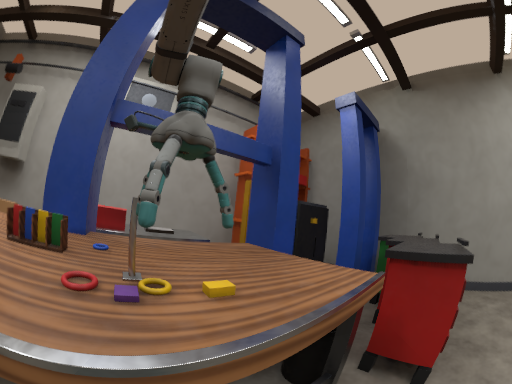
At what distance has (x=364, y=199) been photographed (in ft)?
8.343

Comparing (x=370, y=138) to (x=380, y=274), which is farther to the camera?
(x=370, y=138)

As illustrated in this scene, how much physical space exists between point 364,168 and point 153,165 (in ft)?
9.796

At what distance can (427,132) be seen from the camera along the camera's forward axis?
100.86 inches

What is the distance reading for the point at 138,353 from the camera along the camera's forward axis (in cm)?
17.6

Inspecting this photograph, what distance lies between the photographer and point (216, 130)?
4.608 feet

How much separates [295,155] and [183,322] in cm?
165.2

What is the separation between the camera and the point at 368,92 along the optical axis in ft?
12.060

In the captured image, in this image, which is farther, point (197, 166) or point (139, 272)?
point (197, 166)

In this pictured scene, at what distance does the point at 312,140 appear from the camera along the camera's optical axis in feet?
16.316

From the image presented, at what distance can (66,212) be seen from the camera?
2.228 ft

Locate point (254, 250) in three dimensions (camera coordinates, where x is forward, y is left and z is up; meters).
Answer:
(1.250, 0.010, -0.390)

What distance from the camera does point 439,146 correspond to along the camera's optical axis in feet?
7.744

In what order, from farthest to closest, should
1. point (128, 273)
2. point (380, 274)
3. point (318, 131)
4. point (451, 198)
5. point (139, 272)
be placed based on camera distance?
1. point (318, 131)
2. point (451, 198)
3. point (380, 274)
4. point (139, 272)
5. point (128, 273)

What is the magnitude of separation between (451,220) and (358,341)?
107.06 inches

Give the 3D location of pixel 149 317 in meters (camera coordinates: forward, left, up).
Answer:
(0.285, 0.210, -0.247)

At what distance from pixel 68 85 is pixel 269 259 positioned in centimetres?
450.5

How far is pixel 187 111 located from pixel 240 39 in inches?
140.02

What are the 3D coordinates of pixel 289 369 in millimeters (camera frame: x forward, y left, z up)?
(830, -208, -1100)

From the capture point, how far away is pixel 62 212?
0.663 m

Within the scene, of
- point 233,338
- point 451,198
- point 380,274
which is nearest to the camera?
point 233,338

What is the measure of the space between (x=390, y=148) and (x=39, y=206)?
22.079 feet

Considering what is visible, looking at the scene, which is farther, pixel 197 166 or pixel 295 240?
pixel 197 166
